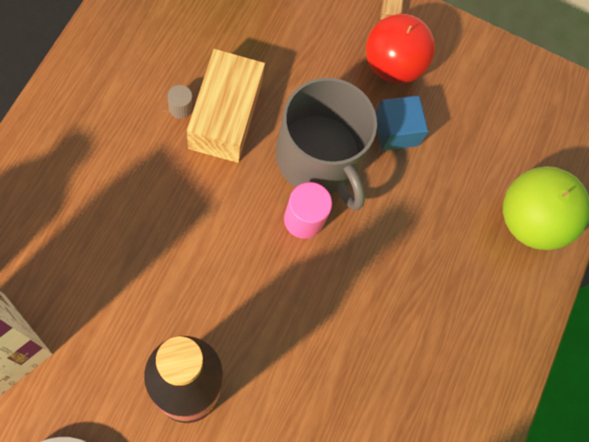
For my depth test, please say which of the cylinder at x=307, y=210 and the bottle at x=184, y=379 is the farther object.
[A] the cylinder
[B] the bottle

[A]

quick check: the point at x=188, y=370 or the point at x=386, y=158 closer to cam?
[A] the point at x=386, y=158
[B] the point at x=188, y=370

[B]

What's the depth of the mug at x=327, y=135 in this frame?
[A] 80.5 cm
[B] 148.1 cm
[C] 272.6 cm

[A]

The cap at x=180, y=102 is how far from the camera?
[A] 77.1 cm
[B] 131.0 cm

[A]

Estimate the distance from the camera to the point at x=328, y=130.
[A] 80.7 cm
[B] 30.2 cm
[C] 131.9 cm
[D] 49.3 cm

[A]

Looking at this photo, what's the depth of the point at x=299, y=156?
[A] 124.3 cm
[B] 71.7 cm
[C] 41.3 cm

[B]

Camera-to-point at x=311, y=90 range?
[A] 244.3 cm
[B] 74.7 cm
[C] 41.3 cm
[D] 135.0 cm

[B]

